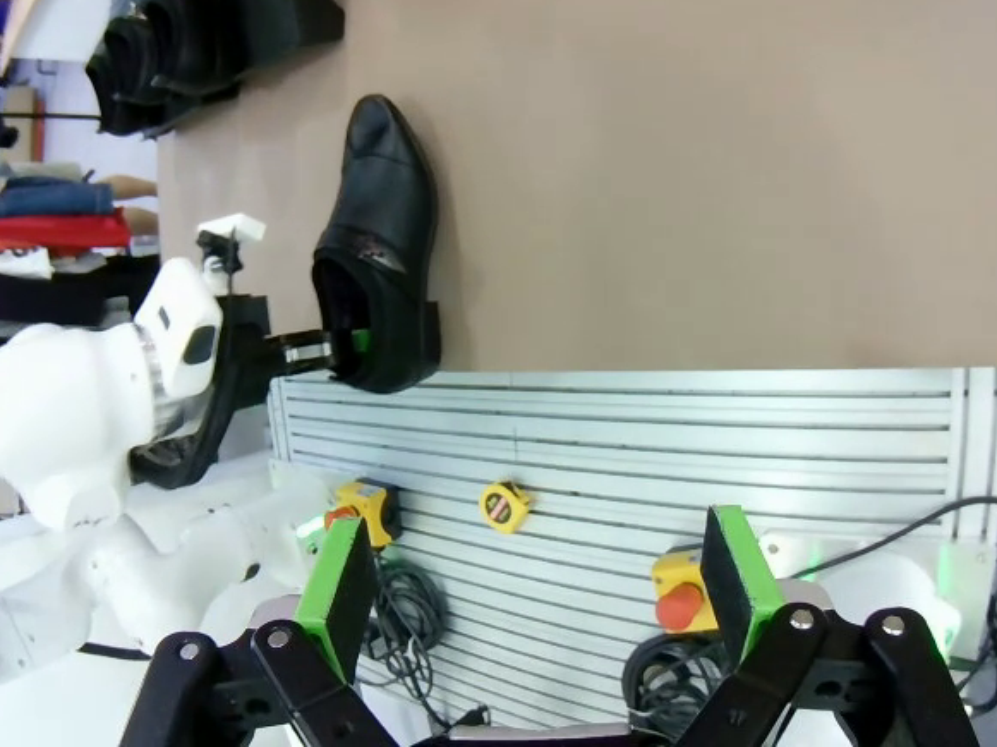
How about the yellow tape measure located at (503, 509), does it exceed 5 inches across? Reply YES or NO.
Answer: NO
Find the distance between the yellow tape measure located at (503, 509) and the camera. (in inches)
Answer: 29.0
